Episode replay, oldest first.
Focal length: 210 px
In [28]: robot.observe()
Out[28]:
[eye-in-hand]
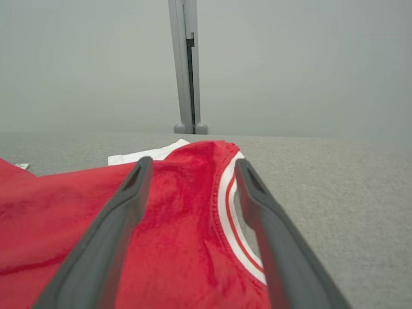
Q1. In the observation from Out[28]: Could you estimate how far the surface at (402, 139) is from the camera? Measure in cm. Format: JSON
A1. {"result_cm": 62.0}

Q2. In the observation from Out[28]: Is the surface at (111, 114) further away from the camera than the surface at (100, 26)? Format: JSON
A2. {"result": true}

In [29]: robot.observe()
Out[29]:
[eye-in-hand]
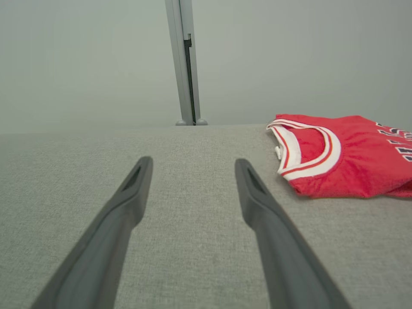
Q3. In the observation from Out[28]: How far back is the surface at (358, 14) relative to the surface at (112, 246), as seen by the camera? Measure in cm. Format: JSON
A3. {"result_cm": 40.6}

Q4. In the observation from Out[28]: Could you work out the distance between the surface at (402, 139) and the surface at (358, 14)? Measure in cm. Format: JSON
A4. {"result_cm": 39.0}

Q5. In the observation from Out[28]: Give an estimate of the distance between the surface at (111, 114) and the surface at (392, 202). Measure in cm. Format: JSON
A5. {"result_cm": 72.1}

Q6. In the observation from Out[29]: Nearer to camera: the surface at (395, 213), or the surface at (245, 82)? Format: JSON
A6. {"result": "surface at (395, 213)"}

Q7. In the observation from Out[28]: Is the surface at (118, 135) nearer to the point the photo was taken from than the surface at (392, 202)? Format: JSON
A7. {"result": false}

